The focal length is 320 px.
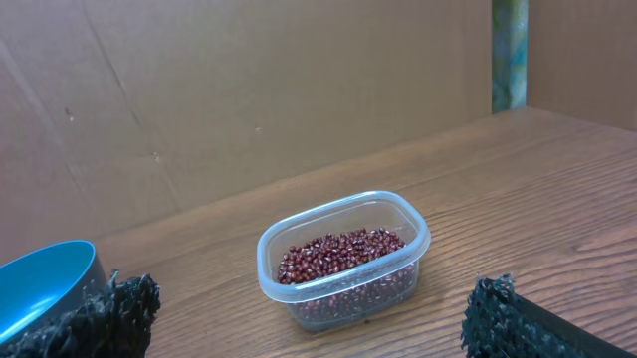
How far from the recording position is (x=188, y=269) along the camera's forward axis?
44.5 centimetres

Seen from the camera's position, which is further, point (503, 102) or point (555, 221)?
point (503, 102)

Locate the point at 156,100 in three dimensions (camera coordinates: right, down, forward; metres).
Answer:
(-0.273, -0.132, 0.550)

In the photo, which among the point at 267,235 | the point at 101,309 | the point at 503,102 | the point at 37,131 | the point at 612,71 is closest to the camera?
the point at 101,309

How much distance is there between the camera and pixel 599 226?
33.0 centimetres

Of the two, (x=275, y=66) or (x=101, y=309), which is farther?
(x=275, y=66)

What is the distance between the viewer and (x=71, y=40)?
499mm

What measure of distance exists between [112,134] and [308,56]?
0.366 meters

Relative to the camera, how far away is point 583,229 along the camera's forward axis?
1.087 feet

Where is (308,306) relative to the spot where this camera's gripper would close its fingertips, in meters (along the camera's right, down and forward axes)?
(-0.007, 0.075, 0.179)

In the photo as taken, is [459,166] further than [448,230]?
Yes

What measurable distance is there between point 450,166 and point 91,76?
23.66 inches

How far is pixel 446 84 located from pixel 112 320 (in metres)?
0.666

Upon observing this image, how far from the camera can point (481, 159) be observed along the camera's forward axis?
513 mm

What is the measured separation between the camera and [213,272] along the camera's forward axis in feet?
1.397

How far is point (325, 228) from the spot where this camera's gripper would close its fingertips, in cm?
26.7

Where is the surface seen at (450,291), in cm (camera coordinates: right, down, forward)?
(12.8, 10.9, 30.5)

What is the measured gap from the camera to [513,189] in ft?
1.386

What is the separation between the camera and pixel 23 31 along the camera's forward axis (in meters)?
0.485

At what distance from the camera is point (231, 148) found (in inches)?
23.64

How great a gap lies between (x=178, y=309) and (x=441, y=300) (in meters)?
0.293

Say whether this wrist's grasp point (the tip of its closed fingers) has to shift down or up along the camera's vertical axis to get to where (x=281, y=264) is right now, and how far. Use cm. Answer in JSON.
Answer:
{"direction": "down", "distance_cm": 5.5}

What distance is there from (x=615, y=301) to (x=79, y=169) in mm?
739

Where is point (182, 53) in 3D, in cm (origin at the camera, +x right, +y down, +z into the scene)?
(-22.0, -20.6, 53.0)

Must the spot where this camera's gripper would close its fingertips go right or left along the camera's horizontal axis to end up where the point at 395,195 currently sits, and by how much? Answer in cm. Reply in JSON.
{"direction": "right", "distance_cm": 8.4}

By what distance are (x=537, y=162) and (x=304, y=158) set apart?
38.4cm

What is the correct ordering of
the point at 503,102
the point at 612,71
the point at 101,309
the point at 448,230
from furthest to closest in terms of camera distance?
1. the point at 503,102
2. the point at 612,71
3. the point at 448,230
4. the point at 101,309
